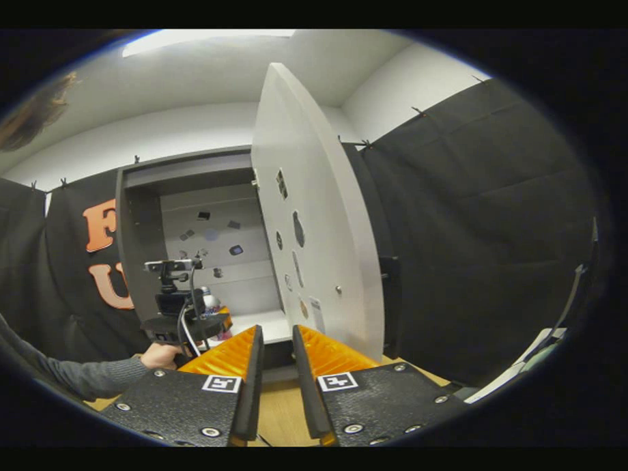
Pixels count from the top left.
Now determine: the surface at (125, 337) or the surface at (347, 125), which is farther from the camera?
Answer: the surface at (347, 125)
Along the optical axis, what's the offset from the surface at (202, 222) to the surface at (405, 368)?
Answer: -667 mm
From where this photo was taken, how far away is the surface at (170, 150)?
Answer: 825 mm
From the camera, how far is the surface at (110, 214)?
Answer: 610 mm
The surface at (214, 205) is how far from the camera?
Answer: 758 mm
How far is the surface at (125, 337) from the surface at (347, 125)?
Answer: 2063 mm
